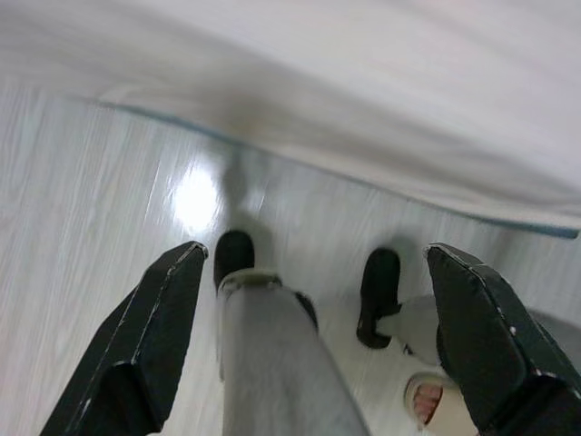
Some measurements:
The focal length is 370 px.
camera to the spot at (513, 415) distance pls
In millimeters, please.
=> 73 mm
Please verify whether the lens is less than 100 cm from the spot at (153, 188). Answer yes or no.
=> yes
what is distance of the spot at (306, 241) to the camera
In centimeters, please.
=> 64.7 cm
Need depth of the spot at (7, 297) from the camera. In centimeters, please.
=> 58.4 cm
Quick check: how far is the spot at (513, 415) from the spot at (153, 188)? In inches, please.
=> 23.6 in
